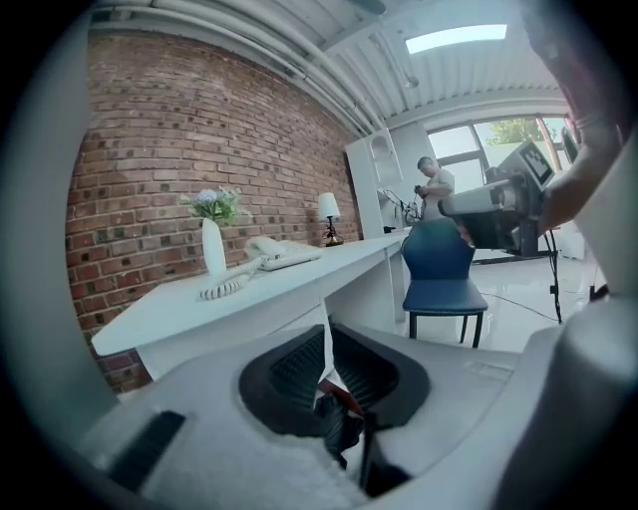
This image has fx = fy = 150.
Operator: Would you say pixel (280,176) lies more than 40 cm from where the camera is? Answer yes or no.
Robot: yes
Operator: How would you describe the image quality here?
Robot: The view is bright but slightly soft, with strong fisheye distortion and dark corners.
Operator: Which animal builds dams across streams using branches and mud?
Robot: The beaver
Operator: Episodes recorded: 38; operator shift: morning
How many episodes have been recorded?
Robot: 38 episodes
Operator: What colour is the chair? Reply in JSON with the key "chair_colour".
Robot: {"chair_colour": "blue"}
Operator: nearer the camera? the lamp @ (328,214) or the vase @ (211,249)
Robot: the vase
Operator: how about pixel (264,192), is it farther than 60 cm from the camera
Answer yes or no.
Robot: yes
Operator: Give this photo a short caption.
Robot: White desk beside a brick wall
Operator: What is the depth value of pixel (410,252)? Round it.
Robot: around 90 cm
